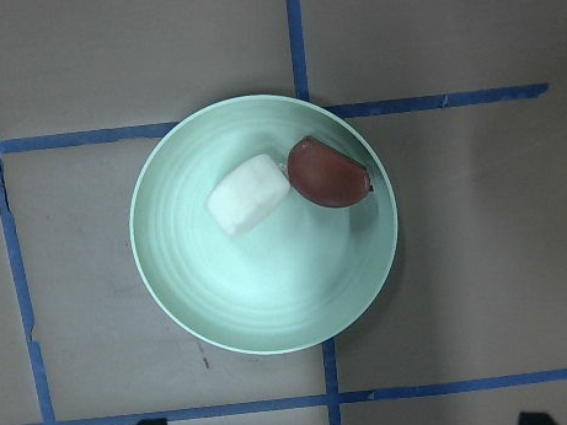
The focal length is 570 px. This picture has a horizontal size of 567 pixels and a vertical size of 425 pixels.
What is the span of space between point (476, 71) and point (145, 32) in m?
0.249

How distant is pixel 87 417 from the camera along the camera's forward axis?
48.4 centimetres

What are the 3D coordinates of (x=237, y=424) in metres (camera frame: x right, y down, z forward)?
(-0.039, 0.182, 0.486)

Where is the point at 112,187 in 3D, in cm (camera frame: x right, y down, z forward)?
(-13.3, -2.0, 44.9)

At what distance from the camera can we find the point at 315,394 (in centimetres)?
48.1

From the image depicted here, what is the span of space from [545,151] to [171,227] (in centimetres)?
29.8

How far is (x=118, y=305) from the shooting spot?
46.6 centimetres

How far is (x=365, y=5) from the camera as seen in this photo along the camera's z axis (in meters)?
0.424

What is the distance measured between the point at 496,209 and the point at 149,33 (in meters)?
0.299

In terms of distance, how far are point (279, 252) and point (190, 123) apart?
0.123 meters

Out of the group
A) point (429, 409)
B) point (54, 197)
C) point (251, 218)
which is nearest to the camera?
point (251, 218)

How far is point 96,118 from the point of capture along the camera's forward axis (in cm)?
43.9

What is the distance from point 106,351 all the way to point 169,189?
0.150 meters

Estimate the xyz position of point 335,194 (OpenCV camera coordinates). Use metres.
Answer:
(0.037, -0.013, 0.406)

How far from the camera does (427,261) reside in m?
0.459

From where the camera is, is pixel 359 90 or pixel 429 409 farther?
pixel 429 409

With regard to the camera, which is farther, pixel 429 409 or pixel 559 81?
pixel 429 409

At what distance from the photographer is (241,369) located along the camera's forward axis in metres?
0.477

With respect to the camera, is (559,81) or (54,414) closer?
(559,81)

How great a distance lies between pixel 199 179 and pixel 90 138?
0.292ft

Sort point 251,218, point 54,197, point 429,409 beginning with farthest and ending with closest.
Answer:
point 429,409 > point 54,197 > point 251,218

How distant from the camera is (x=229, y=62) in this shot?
1.416 feet

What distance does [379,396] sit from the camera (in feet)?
1.577
